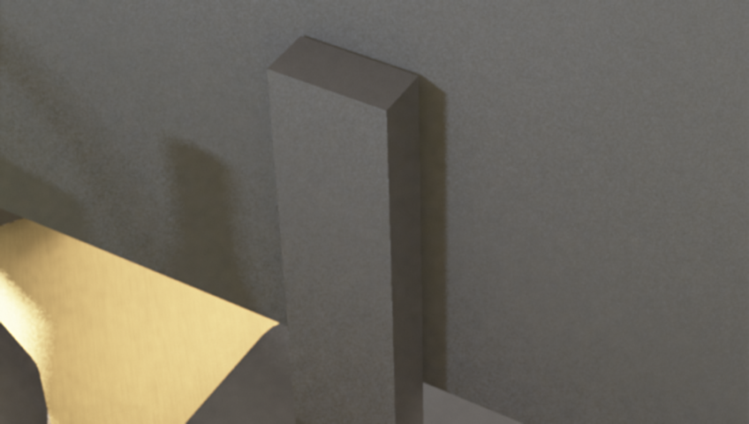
The surface at (103, 243) and the surface at (275, 417) are 129 millimeters apart.
distance from the surface at (101, 257) to the surface at (369, 405) is roughly 284 millimeters
The range from the camera to the surface at (369, 405) is 862 millimeters.
The photo places the surface at (531, 304) at a depth of 804 millimeters.
Comparing how far the surface at (103, 243) and the surface at (641, 408) are from the camera, the nearer is the surface at (641, 408).
The straight-line distance between the surface at (641, 408) and the surface at (579, 161) is 127 millimeters.
